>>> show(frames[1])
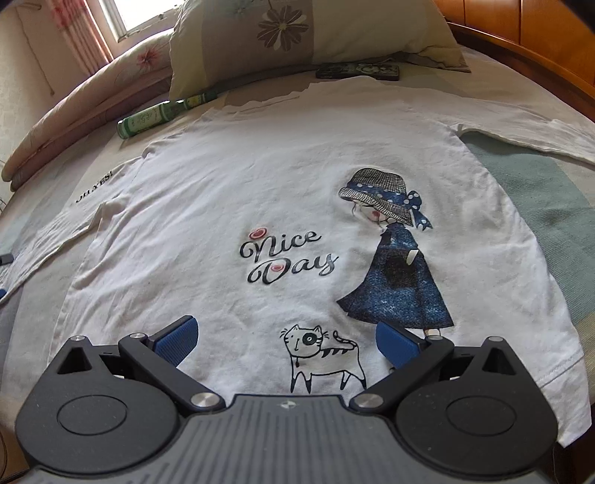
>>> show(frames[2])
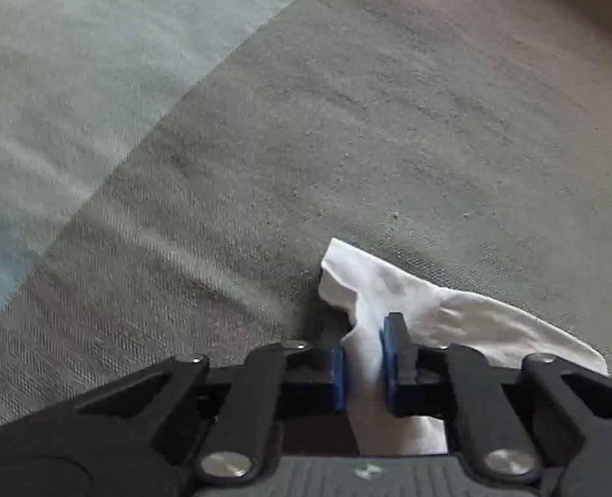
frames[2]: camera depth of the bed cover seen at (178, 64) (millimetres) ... 213
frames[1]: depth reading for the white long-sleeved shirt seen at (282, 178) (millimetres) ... 262
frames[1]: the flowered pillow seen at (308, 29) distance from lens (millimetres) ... 409
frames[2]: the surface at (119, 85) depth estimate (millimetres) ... 202
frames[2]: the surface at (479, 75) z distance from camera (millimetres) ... 249
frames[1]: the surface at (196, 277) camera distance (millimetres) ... 213
